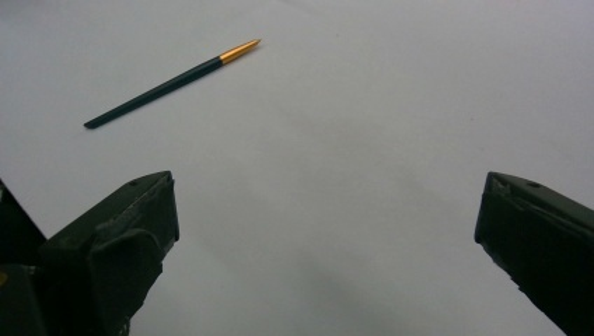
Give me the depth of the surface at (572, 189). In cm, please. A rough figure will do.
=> 18
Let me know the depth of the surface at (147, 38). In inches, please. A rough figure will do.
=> 11
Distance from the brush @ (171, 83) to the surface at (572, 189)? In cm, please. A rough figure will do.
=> 28
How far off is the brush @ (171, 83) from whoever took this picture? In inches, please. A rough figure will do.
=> 9
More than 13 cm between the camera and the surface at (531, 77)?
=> Yes.
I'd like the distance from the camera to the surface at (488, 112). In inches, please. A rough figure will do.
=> 9
